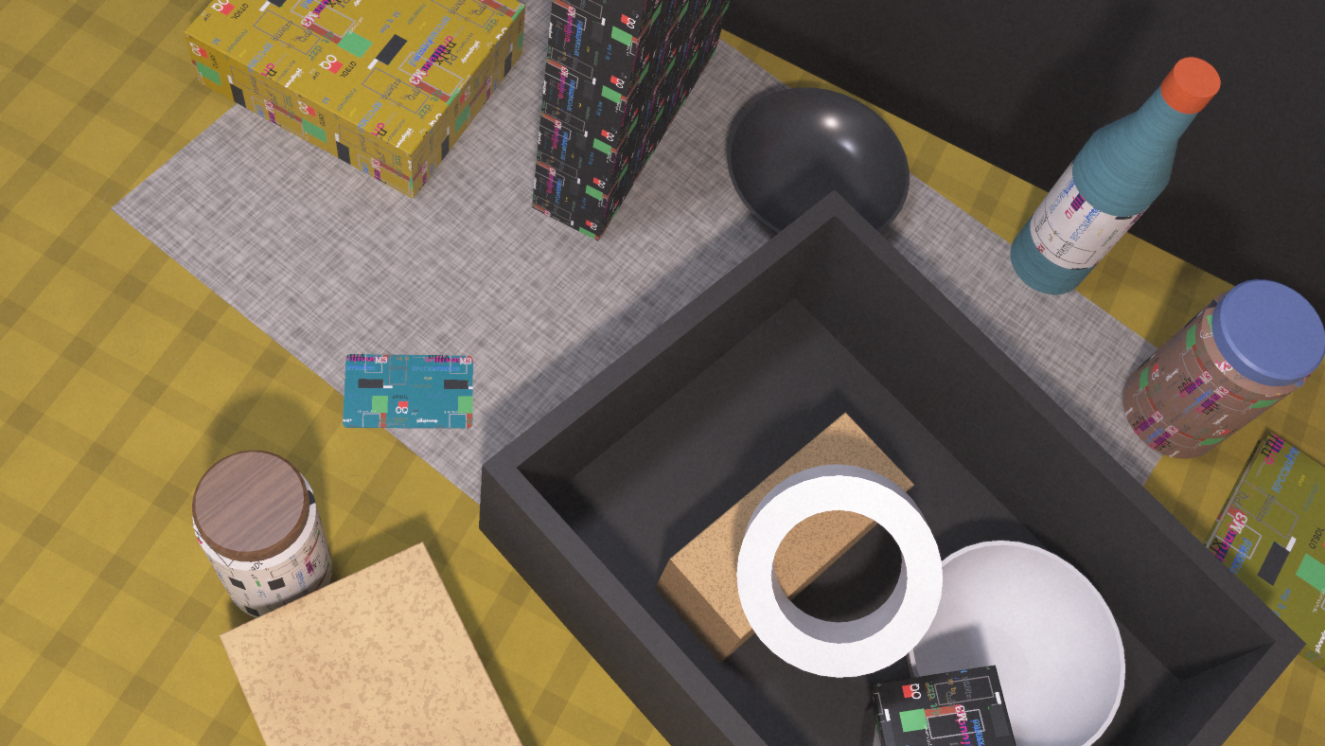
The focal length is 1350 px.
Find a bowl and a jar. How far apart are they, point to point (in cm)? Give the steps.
Bowl: at (816, 157), depth ≈ 104.1 cm
Jar: at (261, 530), depth ≈ 72.7 cm
Gap in the image plane ≈ 41.7 cm
Depth gap = 104.1 - 72.7 = 31.4 cm
Straight-line distance = sqrt(gap in the image plane^2 + depth gap^2) = sqrt(41.7^2 + 31.4^2) = 52.2 cm
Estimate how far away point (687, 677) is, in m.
0.745
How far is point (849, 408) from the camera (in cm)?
95.8
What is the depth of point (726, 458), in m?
0.929
